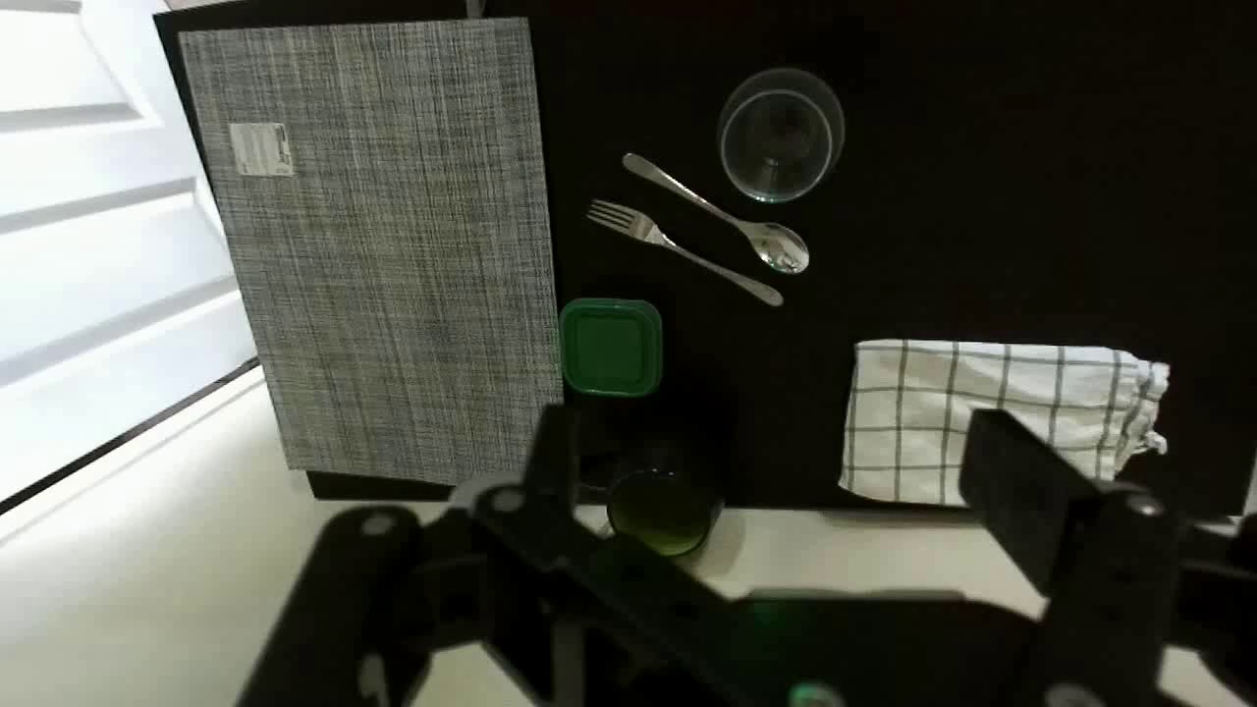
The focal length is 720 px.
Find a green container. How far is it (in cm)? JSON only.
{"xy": [609, 327], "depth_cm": 62.0}
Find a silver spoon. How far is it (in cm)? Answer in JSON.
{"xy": [779, 246], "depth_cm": 58.8}
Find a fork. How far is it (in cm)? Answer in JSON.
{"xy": [609, 214], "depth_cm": 61.2}
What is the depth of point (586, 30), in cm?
55.8
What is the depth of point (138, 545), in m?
0.785
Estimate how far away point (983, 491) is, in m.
0.152
